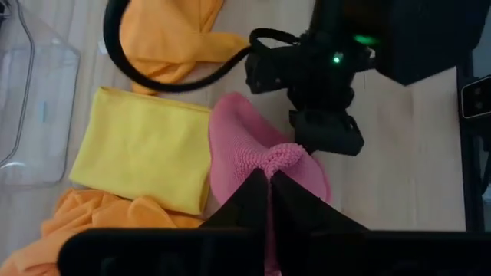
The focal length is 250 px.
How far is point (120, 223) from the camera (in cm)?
31.4
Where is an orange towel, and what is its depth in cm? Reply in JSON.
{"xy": [89, 209], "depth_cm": 32.4}
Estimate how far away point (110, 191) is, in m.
0.331
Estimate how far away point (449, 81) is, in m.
0.331
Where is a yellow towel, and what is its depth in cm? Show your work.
Location: (143, 156)
Opposite edges: (135, 197), (160, 98)
Size in pixels = √((160 - 135)² + (197 - 98)²) = 102 px
Physical size ≈ 14.0 cm
Distance from the camera = focal length · physical size / size in pixels = 250 · 14.0 / 102 = 34.3 cm
